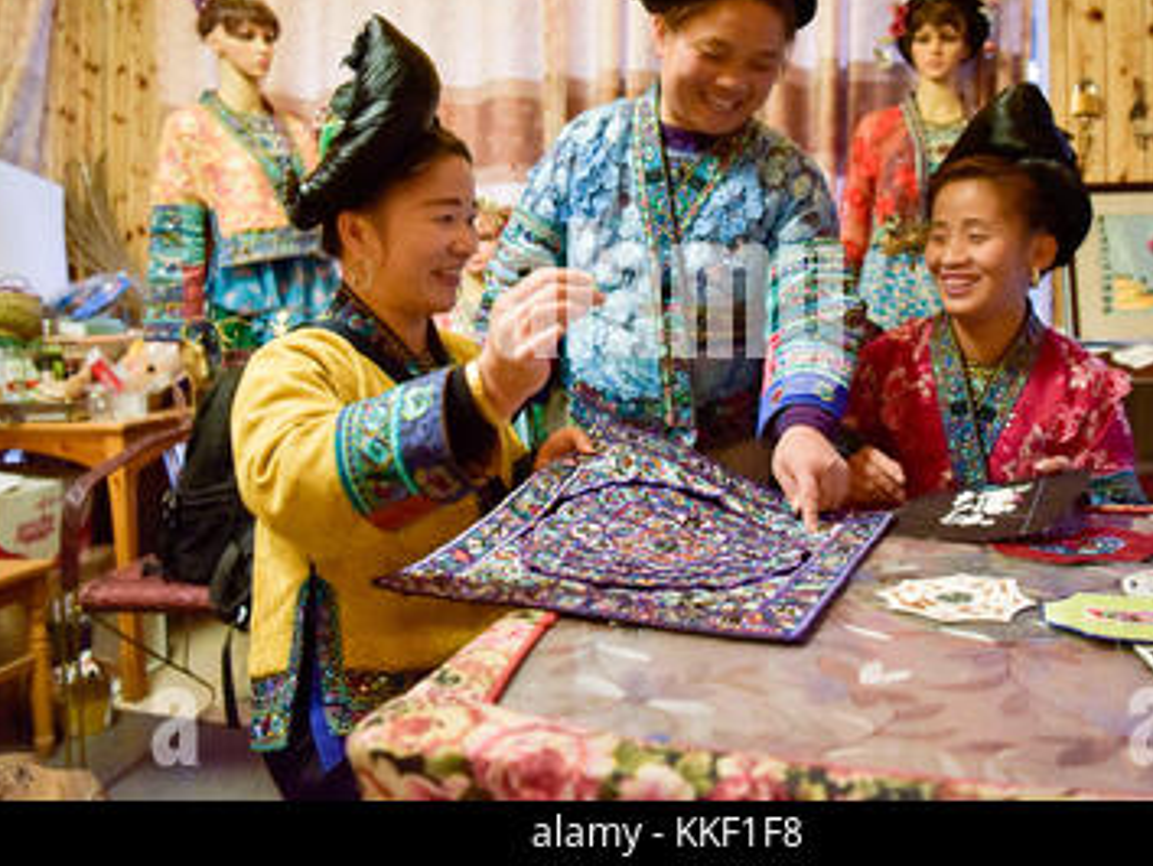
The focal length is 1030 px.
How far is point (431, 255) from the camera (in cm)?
148.9
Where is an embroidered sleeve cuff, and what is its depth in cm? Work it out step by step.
Pixel: (405, 450)
Opposite edges: (363, 516), (451, 369)
Size in pixels = √((451 - 363)² + (516 - 369)²) = 171 px
Physical size ≈ 19.3 cm
Distance = focal length × physical size / size in pixels = 1030 × 19.3 / 171 = 116.3 cm
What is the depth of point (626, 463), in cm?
154.1
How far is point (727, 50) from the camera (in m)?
1.696
